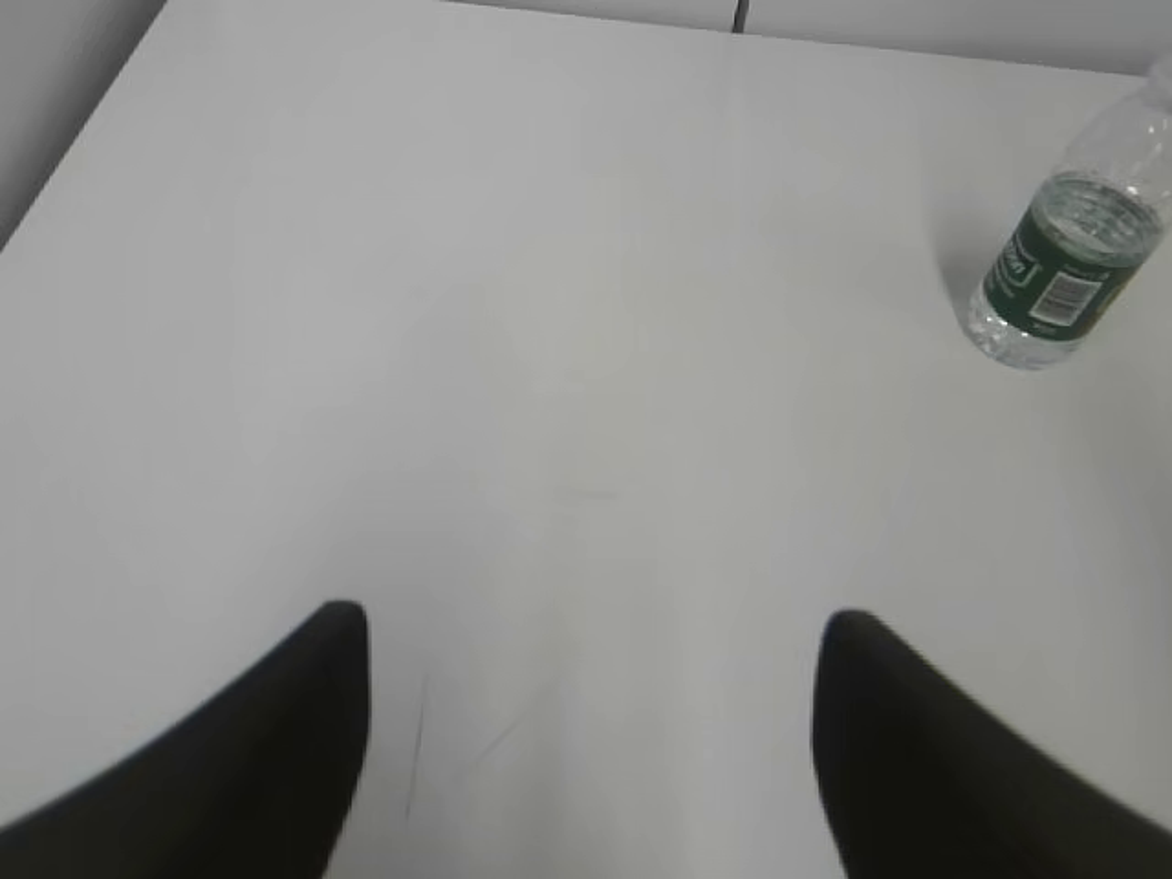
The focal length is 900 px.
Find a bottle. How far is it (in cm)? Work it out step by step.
Location: (1074, 249)
Edge pixels: (1045, 181), (1148, 257)
Span in pixels = sqrt((1148 - 1045)**2 + (257 - 181)**2) = 128 px
Actual span ~ 5.7 cm
Depth = focal length * actual span / span in pixels = 900 * 5.7 / 128 = 40.1 cm
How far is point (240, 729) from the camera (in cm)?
8.5
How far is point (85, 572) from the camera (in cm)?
36.2
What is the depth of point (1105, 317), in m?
0.51
